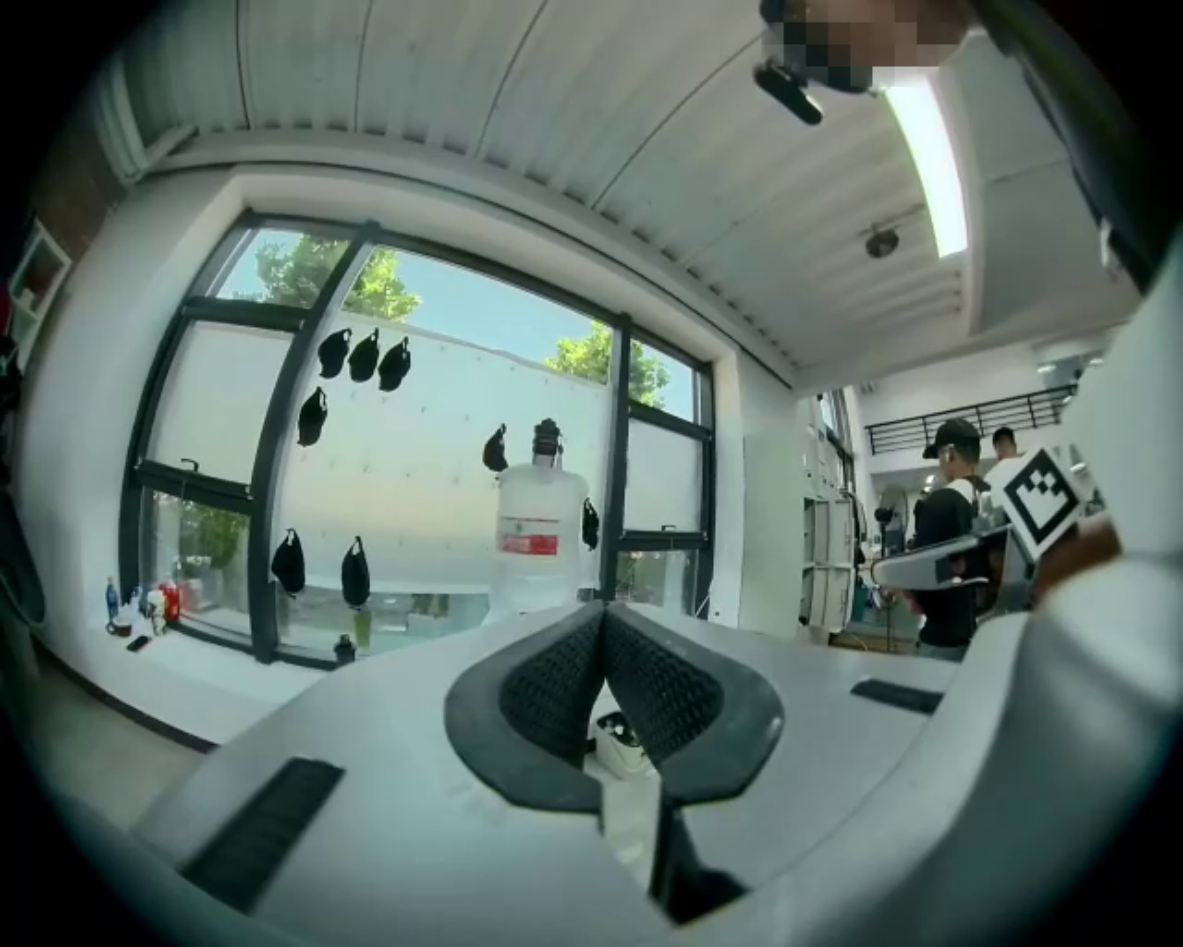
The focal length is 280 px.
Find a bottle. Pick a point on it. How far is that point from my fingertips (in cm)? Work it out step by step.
Where the fingertips would meet: at (616, 600), depth ~ 11.0 cm
Bottle: at (540, 502), depth ~ 75.2 cm
Ahead = object depth - fingertip depth = 75.2 - 11.0 = 64.2 cm
Right of the fingertips ~ -16.4 cm
Down from the fingertips ~ 3.0 cm
Total distance = sqrt(ahead**2 + right**2 + down**2) = sqrt(64.2**2 + (-16.4)**2 + 3.0**2) = 66.3 cm
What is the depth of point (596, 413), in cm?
166.3
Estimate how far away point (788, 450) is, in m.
1.61
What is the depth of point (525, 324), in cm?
149.0
